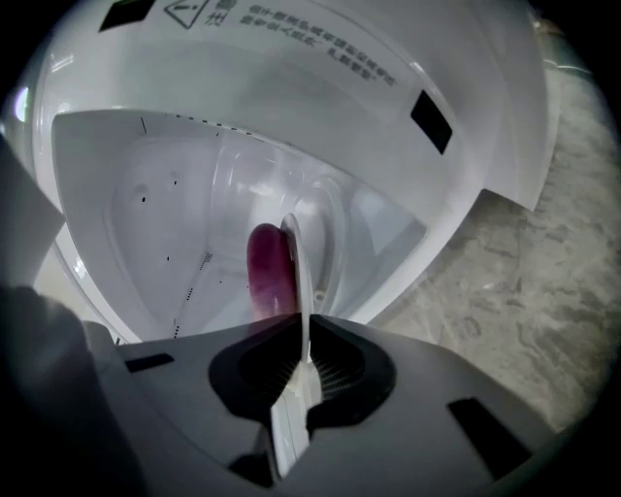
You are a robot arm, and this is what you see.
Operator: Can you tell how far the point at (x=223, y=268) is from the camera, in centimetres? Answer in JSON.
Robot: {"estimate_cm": 32}
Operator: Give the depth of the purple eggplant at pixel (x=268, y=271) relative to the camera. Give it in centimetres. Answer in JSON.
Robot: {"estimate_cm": 12}
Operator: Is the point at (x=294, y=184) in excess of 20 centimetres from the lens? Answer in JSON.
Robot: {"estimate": true}
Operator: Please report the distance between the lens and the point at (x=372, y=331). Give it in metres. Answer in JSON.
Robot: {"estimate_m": 0.08}
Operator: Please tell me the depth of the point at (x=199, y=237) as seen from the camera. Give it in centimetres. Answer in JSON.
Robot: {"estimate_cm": 27}
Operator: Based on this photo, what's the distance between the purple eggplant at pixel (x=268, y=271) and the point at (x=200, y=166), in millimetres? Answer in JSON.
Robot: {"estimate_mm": 220}
